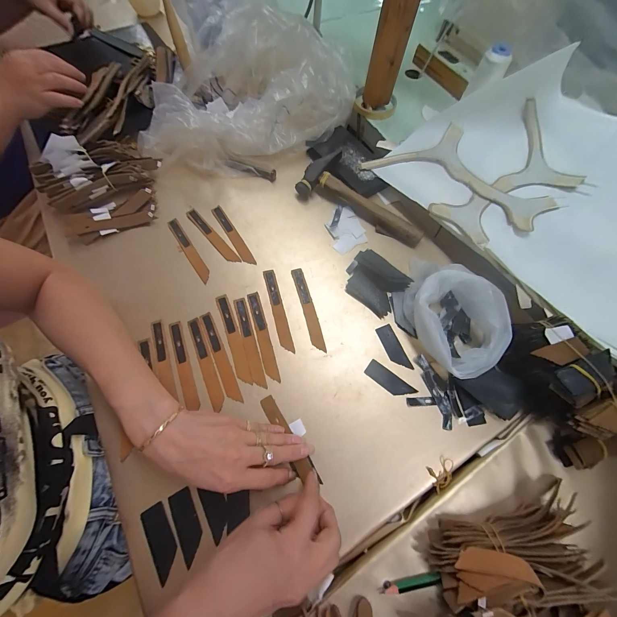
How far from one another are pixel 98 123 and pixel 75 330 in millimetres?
391

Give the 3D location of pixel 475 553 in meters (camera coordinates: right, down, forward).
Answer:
(0.153, 0.225, 0.241)

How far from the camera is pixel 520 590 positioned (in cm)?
22.3

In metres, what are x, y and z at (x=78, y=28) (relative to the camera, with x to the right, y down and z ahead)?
(-0.426, -0.519, 0.487)

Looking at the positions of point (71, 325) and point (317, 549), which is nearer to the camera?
point (317, 549)

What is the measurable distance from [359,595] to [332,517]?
0.254 ft

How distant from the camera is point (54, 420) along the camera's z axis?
11.83 inches

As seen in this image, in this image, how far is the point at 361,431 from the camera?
0.316m

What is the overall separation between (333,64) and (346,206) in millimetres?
244

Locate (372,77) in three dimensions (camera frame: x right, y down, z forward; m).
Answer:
(0.112, -0.403, 0.457)

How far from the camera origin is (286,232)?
42.5cm

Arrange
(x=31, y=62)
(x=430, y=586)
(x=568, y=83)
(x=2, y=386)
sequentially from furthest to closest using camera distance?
(x=568, y=83)
(x=31, y=62)
(x=430, y=586)
(x=2, y=386)

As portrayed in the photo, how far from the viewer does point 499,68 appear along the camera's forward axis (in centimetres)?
38.3

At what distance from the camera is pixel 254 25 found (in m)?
0.421

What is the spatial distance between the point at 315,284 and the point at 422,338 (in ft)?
0.530

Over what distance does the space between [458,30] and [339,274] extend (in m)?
0.543

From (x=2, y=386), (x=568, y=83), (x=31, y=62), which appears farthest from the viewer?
(x=568, y=83)

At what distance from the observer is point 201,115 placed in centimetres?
41.8

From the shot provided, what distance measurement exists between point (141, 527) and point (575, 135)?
761 millimetres

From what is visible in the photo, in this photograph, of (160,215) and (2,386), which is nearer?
(2,386)

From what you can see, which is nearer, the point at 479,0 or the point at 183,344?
the point at 183,344

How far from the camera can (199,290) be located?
0.378 meters

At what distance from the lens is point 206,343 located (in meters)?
0.348
